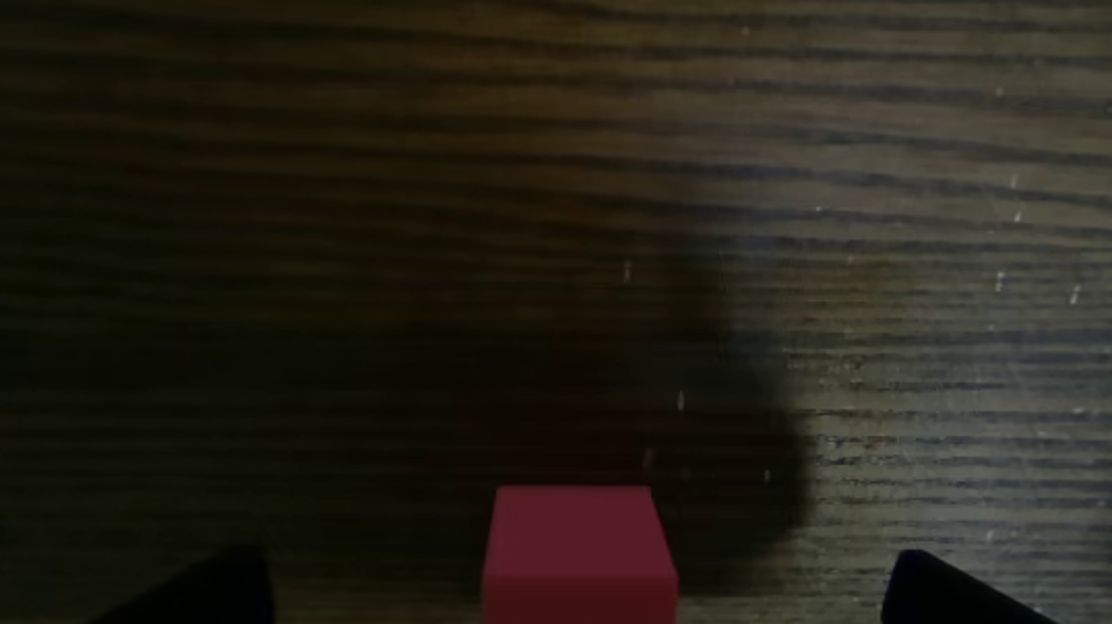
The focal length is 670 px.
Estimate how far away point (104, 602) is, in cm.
11.6
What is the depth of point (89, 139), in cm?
10.0
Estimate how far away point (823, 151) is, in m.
0.103
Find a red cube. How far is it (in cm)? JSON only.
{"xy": [577, 565], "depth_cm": 8.7}
